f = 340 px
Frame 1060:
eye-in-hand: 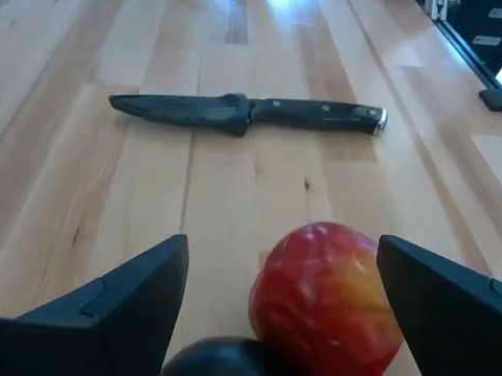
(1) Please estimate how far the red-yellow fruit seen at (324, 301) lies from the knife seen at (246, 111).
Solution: They're about 15.7 centimeters apart.
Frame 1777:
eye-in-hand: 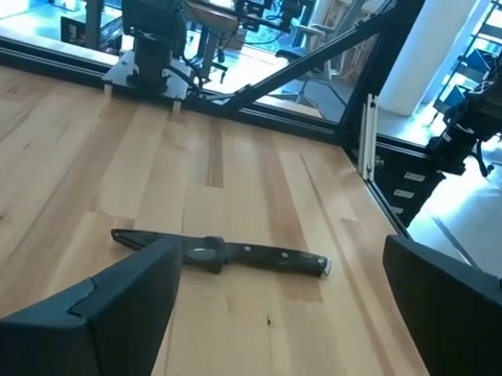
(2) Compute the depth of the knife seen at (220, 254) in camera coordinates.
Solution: Looks like 29.3 centimeters.
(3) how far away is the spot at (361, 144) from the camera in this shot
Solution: The spot at (361, 144) sits about 57.7 centimeters away.
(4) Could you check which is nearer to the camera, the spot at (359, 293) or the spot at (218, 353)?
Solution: Going with the spot at (218, 353).
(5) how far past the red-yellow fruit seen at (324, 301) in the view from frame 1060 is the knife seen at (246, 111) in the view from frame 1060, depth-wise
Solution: Estimated 12.5 centimeters.
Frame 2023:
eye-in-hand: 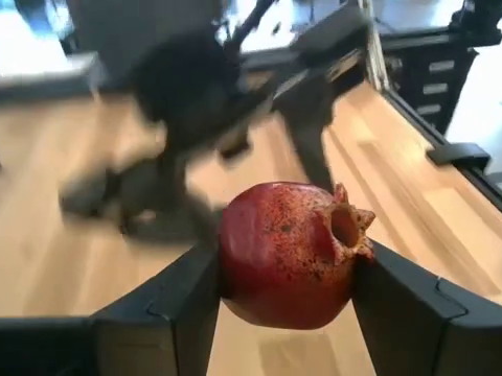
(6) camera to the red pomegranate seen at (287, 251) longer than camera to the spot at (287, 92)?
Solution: No.
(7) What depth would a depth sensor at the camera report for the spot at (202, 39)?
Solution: Roughly 15.2 centimeters.
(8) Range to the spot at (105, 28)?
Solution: Looks like 13.2 centimeters.
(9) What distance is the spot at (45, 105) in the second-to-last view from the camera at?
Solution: 44.9 centimeters or so.
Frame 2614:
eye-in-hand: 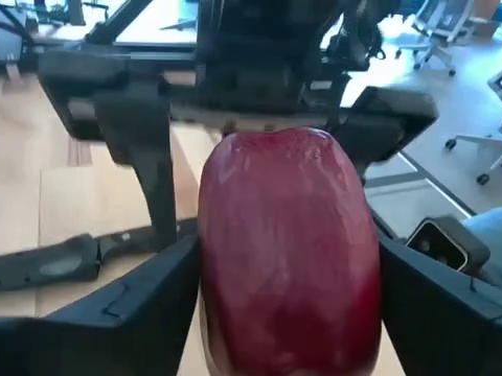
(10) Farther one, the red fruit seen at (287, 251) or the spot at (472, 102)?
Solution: That's the spot at (472, 102).
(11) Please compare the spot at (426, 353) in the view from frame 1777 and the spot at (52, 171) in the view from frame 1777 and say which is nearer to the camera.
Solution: The spot at (426, 353) in the view from frame 1777 is closer to the camera.
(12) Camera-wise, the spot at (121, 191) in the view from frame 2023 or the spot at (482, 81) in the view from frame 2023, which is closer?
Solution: The spot at (121, 191) in the view from frame 2023 is in front.
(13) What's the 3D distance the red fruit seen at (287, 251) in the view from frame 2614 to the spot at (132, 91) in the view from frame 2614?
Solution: About 10.2 centimeters, straight-line.
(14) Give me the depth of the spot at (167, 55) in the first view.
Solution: Depth: 30.5 centimeters.
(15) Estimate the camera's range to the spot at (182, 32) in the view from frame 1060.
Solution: Roughly 33.3 centimeters from the viewpoint.
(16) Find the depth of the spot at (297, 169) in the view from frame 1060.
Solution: I'd estimate 22.7 centimeters.
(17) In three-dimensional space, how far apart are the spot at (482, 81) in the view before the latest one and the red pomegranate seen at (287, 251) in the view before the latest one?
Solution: roughly 289.1 centimeters
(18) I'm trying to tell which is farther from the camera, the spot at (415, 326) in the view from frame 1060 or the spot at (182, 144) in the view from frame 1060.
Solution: The spot at (182, 144) in the view from frame 1060.
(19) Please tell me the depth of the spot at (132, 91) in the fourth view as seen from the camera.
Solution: 14.4 centimeters or so.
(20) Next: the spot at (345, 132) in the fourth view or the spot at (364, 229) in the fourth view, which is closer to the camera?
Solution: Should be the spot at (364, 229) in the fourth view.
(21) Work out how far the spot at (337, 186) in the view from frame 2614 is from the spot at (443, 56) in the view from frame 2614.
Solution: Close to 434.2 centimeters.
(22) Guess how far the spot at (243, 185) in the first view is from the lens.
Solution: It's 21.4 centimeters away.
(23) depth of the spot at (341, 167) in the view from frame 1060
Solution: Roughly 23.1 centimeters.
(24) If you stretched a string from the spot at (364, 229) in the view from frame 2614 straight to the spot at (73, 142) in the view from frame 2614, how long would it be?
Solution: approx 34.0 centimeters
